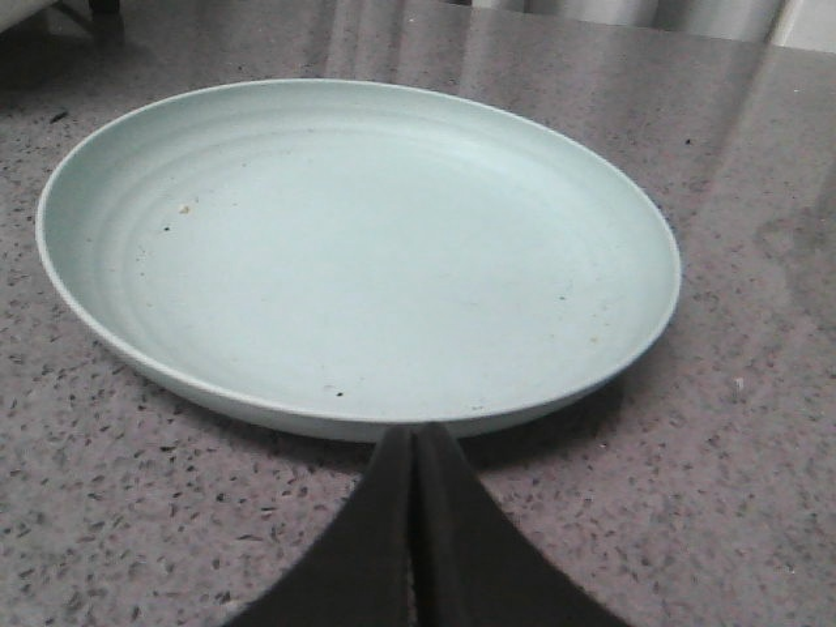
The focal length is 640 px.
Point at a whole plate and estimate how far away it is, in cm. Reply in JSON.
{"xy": [344, 260], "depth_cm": 22.6}
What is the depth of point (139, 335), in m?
0.182
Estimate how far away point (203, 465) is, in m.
0.155
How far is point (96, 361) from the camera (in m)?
0.178
